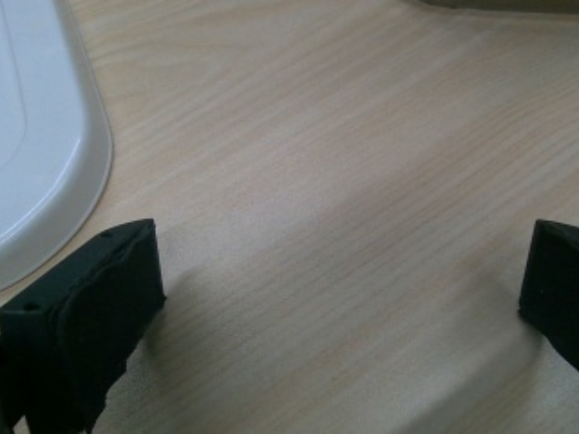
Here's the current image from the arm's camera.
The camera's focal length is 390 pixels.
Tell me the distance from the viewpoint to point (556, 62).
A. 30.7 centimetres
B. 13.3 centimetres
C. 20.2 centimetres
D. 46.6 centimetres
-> B
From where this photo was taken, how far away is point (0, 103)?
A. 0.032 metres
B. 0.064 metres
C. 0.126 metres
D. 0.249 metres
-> C
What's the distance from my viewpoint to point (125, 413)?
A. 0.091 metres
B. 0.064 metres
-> A
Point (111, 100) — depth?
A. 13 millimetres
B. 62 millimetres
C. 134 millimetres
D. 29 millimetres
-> C
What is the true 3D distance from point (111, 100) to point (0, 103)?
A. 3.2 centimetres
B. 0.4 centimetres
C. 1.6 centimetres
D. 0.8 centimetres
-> A
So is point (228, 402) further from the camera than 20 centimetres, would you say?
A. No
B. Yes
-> A
